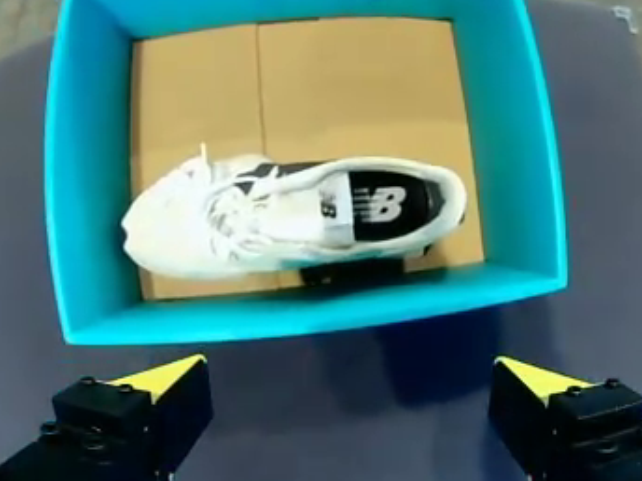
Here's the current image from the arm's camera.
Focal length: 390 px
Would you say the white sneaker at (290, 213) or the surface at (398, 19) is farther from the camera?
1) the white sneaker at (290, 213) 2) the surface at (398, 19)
2
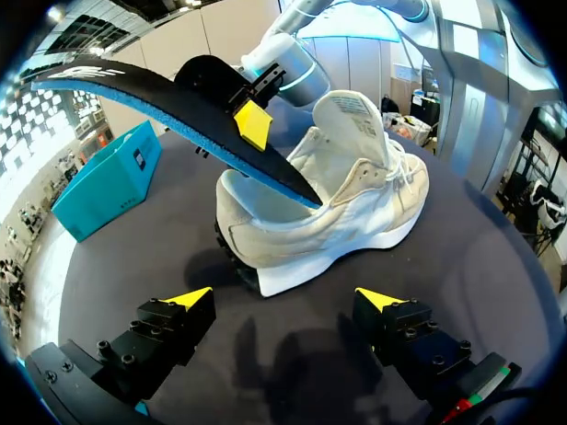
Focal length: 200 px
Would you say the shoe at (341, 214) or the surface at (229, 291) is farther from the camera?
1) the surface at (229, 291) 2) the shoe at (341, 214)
1
